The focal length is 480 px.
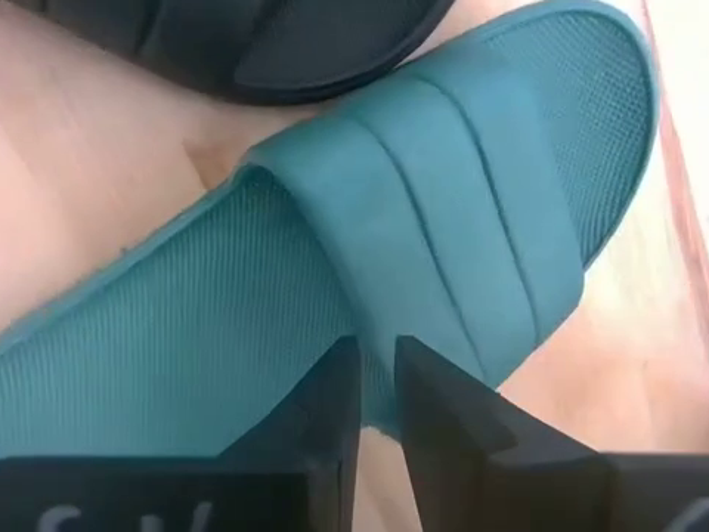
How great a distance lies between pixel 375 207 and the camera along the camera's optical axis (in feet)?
0.40

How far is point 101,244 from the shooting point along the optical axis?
0.15 m

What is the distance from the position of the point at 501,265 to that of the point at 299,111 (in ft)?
0.27

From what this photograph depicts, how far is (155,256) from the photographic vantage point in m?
0.14

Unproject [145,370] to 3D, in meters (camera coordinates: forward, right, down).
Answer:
(0.151, -0.067, 0.034)

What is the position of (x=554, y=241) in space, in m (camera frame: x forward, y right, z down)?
(0.148, 0.061, -0.007)

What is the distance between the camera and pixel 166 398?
154 mm

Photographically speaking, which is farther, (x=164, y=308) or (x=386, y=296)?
(x=164, y=308)

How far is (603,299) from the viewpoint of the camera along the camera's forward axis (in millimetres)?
216

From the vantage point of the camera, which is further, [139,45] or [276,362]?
[276,362]

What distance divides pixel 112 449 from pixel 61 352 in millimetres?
37

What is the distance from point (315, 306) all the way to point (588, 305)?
0.426 feet

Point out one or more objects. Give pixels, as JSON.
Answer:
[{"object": "footbed", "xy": [377, 333]}]

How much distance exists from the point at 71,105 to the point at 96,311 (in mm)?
64

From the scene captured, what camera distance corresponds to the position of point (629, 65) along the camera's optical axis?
0.564 ft

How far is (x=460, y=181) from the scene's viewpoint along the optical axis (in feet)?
0.43

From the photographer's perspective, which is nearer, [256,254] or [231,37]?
[231,37]

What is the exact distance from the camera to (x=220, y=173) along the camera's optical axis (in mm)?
157
